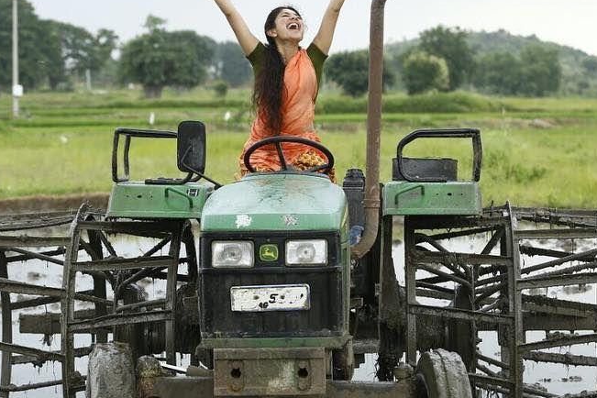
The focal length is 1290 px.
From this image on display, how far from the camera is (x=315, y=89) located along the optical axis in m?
7.12

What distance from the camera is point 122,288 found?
8.44 meters

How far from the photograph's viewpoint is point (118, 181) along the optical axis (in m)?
7.70

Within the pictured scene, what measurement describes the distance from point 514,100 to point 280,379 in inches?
2690

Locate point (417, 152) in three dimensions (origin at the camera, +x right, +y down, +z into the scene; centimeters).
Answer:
(232, -90, 2515)

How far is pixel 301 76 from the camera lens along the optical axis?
23.2ft

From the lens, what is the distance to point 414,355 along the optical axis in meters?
7.44

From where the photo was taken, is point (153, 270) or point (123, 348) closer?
point (123, 348)

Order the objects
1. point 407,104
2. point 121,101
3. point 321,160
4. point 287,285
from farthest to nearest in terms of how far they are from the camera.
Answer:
point 121,101 > point 407,104 > point 321,160 > point 287,285

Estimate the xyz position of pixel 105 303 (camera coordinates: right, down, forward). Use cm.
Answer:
(-128, 69, 850)

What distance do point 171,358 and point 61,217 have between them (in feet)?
5.37

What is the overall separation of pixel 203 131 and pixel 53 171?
2029 centimetres

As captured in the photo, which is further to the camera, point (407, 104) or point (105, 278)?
point (407, 104)

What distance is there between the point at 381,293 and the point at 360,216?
105cm

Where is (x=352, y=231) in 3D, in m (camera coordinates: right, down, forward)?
(0.27, 0.16, 6.48)

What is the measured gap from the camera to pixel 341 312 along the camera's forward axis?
5959 millimetres

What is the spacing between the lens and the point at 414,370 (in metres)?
6.55

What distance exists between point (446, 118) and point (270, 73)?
45.1 m

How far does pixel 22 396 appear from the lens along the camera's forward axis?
9053 mm

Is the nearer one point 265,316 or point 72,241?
point 265,316

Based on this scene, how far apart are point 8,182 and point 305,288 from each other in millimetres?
18724

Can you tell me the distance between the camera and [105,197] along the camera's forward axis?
67.6 ft

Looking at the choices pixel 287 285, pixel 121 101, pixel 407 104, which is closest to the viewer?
pixel 287 285
